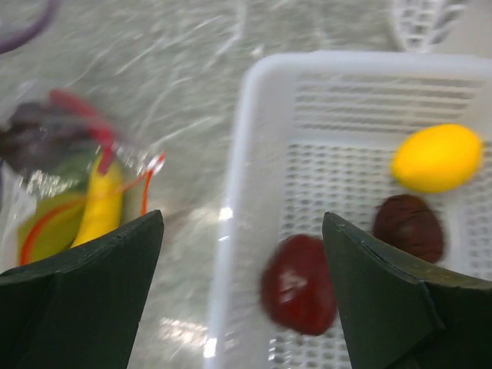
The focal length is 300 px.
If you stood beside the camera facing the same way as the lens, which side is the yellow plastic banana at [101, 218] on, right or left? left
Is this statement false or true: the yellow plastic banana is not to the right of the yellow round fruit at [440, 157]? true
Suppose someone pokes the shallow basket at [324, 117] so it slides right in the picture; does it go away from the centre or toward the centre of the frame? away from the centre
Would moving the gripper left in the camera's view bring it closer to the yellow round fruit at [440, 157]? no
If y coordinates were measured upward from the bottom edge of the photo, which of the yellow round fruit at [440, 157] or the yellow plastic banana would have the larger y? the yellow round fruit
